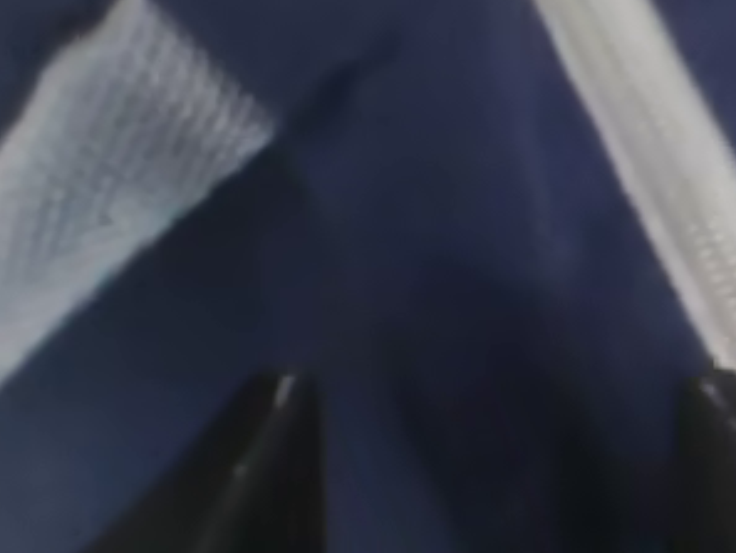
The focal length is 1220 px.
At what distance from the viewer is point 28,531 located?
5.18 inches

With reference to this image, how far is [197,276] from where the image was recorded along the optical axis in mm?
121

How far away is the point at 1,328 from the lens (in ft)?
0.398

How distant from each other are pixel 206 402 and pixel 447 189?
3.2 centimetres

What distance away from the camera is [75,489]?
5.08 inches

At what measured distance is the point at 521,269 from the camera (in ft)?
0.395

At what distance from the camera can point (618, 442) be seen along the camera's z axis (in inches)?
4.90

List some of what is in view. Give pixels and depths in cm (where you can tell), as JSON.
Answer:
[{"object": "zipper", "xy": [625, 105]}, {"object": "grey strap", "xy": [6, 254], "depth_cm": 11.8}]

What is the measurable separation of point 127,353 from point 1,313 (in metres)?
0.012

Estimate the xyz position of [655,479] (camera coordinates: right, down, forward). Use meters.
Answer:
(0.030, 0.021, 0.126)

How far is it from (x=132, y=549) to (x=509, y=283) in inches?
1.84

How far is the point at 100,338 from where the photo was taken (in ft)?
0.406

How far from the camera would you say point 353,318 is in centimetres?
12.0

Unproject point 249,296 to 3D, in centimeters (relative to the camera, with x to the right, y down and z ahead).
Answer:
(-1.1, 0.2, 12.1)

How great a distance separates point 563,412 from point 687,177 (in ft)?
0.089
